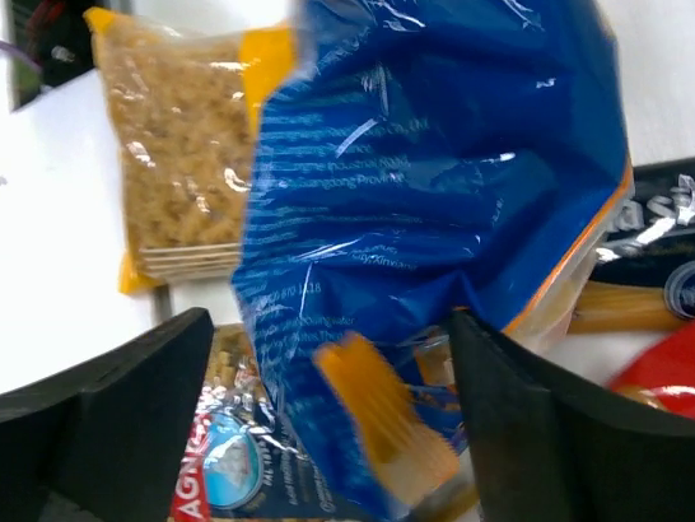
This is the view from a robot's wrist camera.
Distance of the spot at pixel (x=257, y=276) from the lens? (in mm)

145 millimetres

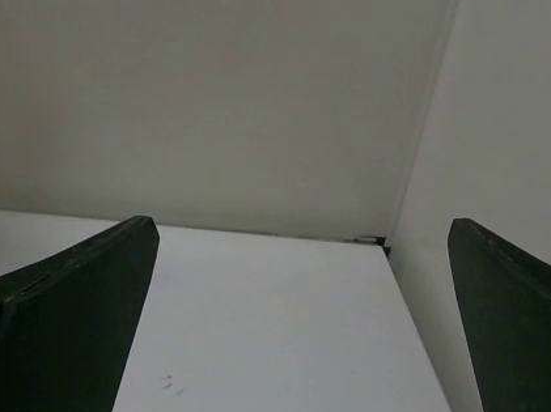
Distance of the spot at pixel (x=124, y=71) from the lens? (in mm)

707 millimetres

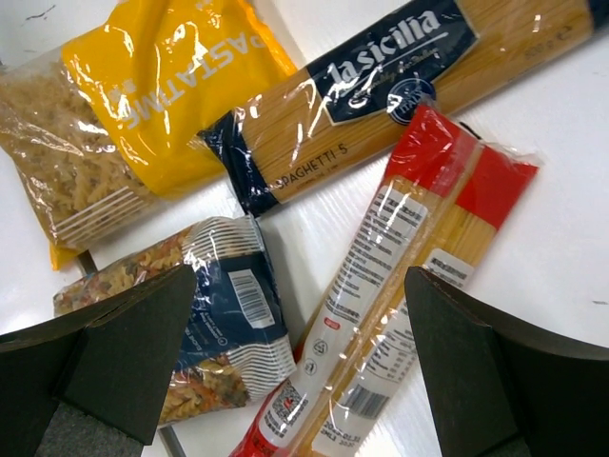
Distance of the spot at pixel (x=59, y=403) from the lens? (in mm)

71 millimetres

